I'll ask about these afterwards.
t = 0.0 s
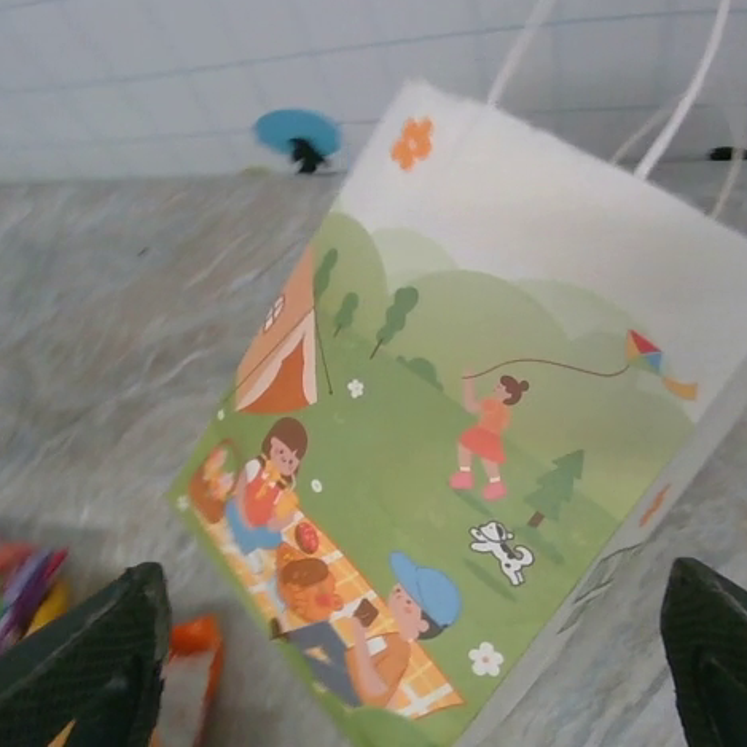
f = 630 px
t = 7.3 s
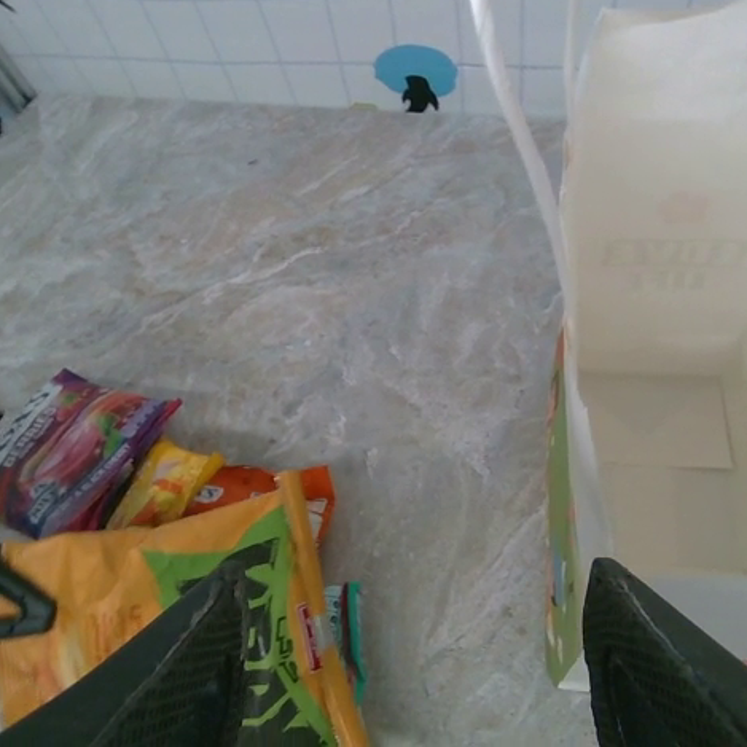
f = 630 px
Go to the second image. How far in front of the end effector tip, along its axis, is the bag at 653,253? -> 10.5 inches
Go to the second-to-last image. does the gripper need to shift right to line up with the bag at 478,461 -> yes
